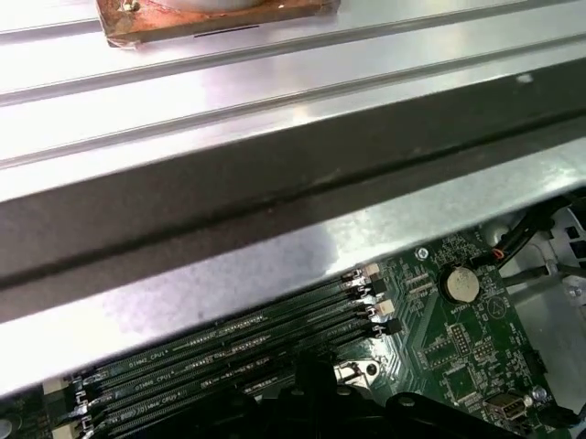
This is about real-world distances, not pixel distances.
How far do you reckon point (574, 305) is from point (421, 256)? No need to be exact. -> 12 cm.
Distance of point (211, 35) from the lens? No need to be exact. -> 23 cm.
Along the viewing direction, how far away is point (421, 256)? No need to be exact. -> 21 cm.
